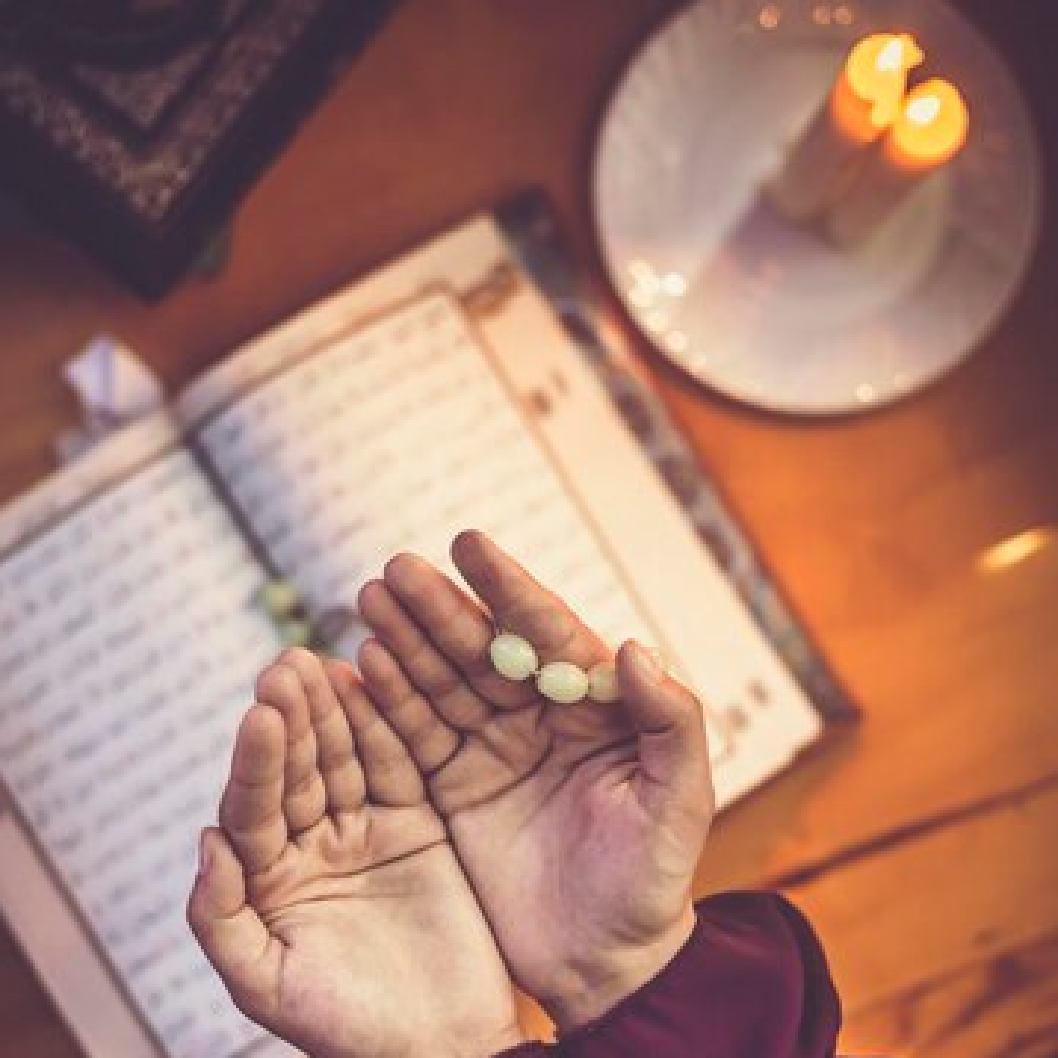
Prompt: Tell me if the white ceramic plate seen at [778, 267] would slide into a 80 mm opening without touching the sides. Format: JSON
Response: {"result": false}

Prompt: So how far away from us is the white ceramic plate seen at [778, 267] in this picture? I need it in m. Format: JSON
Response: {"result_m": 0.783}

